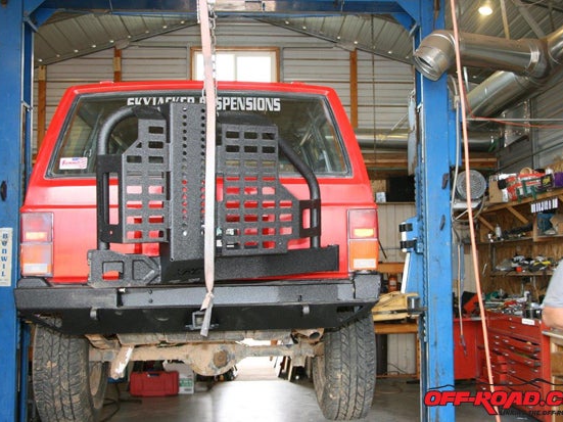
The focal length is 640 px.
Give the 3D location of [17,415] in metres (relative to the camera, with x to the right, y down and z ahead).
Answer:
(-1.87, 1.45, 4.56)

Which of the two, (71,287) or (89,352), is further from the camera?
(89,352)

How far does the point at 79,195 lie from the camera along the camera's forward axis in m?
3.35

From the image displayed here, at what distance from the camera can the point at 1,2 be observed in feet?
15.3

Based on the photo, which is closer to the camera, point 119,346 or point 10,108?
point 119,346

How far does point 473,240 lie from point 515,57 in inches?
147

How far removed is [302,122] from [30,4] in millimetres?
2354

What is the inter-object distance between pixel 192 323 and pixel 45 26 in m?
10.1

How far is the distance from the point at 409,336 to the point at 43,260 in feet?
29.9

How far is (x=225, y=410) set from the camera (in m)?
8.67

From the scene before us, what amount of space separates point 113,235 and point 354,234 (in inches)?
50.4

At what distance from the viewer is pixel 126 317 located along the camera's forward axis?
10.2 ft

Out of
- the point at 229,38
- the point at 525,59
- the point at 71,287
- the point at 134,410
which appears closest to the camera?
the point at 71,287

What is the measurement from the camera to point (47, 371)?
3.54m

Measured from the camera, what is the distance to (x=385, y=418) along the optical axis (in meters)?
8.11

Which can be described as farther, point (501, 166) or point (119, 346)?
point (501, 166)

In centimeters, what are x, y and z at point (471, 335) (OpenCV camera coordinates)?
(296, 194, 989)

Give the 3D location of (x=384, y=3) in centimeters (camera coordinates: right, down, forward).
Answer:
(83, -167, 511)

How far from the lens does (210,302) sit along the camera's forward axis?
287cm

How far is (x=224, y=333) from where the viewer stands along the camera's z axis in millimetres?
3467

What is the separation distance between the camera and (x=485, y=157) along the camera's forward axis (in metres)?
12.0

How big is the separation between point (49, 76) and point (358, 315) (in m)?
11.6

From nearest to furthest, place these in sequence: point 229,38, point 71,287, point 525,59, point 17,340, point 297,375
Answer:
point 71,287 → point 17,340 → point 525,59 → point 297,375 → point 229,38
